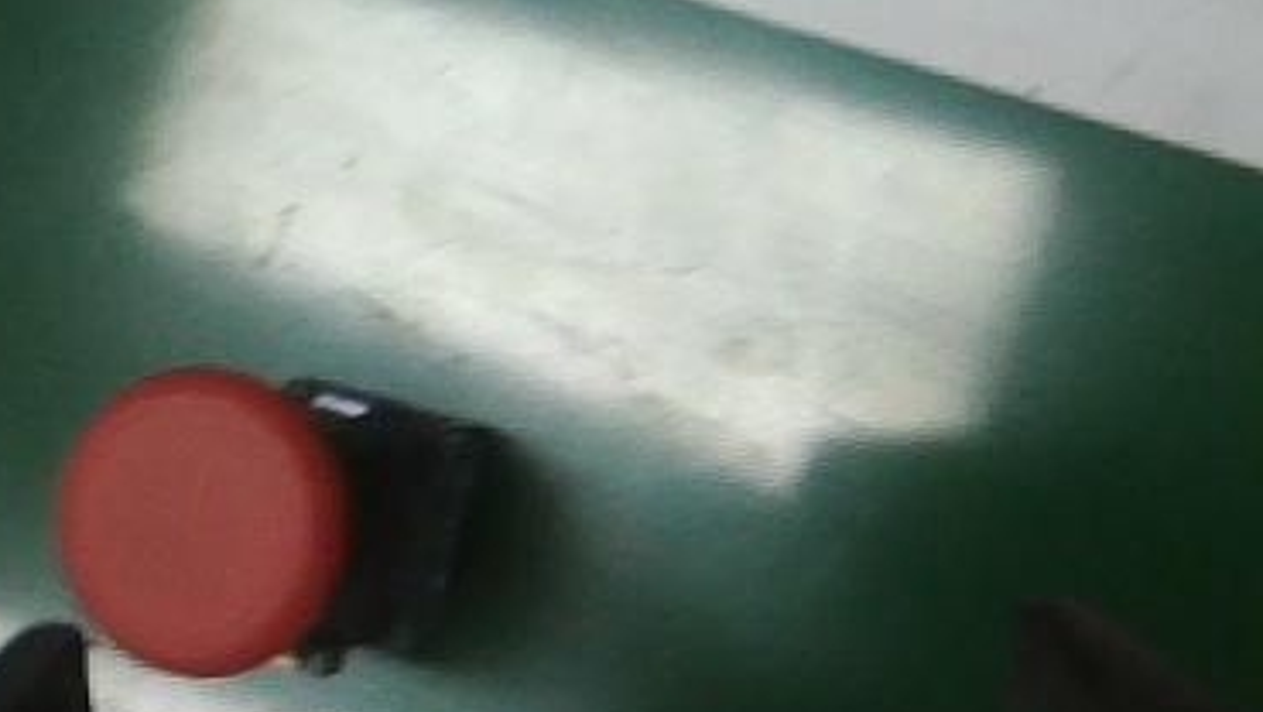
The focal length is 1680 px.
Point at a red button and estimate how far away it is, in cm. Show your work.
Location: (200, 518)
Opposite edges: (200, 371), (200, 676)
Apparent size = 676 − 371 = 305 px
Real size ≈ 3.6 cm
Distance = focal length × real size ÷ apparent size = 1680 × 3.6 ÷ 305 = 19.8 cm
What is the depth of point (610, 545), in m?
0.27
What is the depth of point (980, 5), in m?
0.34
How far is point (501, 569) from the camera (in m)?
0.27
